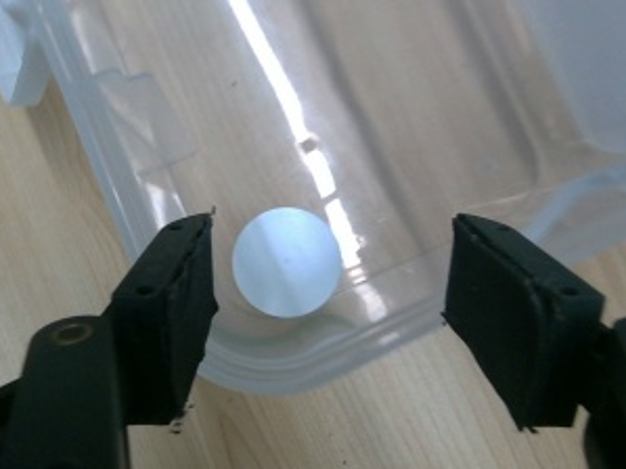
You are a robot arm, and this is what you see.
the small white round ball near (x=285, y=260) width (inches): 1.6
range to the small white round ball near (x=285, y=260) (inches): 6.4
